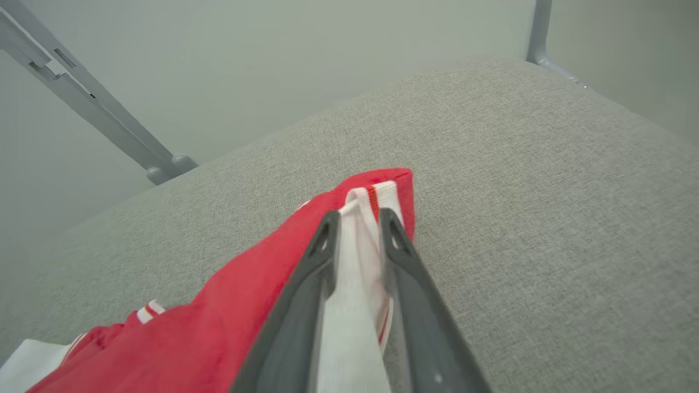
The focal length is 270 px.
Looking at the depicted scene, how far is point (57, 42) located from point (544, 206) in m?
0.708

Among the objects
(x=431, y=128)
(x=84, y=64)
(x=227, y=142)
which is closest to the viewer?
(x=431, y=128)

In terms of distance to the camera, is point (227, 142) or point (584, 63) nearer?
point (227, 142)

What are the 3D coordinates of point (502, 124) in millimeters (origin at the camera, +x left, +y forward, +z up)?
(-124, 216, 58)

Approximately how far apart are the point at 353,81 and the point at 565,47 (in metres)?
0.594

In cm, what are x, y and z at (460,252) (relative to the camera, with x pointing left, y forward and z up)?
(-6.4, 15.6, -3.3)

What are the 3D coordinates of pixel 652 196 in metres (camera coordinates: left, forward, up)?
(-0.175, 0.147, 0.000)

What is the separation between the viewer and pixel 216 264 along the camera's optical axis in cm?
19.9

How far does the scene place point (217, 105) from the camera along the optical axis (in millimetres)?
566

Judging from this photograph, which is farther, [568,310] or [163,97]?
[163,97]

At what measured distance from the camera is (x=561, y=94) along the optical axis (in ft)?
0.744

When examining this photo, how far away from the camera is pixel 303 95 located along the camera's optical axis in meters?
0.609

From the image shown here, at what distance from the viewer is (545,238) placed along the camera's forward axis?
0.148 meters

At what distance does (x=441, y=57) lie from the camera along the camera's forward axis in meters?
0.639

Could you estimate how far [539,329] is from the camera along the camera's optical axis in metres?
0.123

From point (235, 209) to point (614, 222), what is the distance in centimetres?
26.1

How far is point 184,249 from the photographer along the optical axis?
218mm

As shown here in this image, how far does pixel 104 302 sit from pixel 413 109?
12.30 inches

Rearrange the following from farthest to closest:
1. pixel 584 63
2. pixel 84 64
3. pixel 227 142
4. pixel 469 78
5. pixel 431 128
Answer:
1. pixel 584 63
2. pixel 227 142
3. pixel 84 64
4. pixel 469 78
5. pixel 431 128

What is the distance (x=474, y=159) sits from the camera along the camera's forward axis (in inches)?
7.84

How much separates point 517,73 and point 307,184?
0.778ft

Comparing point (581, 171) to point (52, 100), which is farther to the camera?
point (52, 100)

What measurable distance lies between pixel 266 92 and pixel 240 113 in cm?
7.7
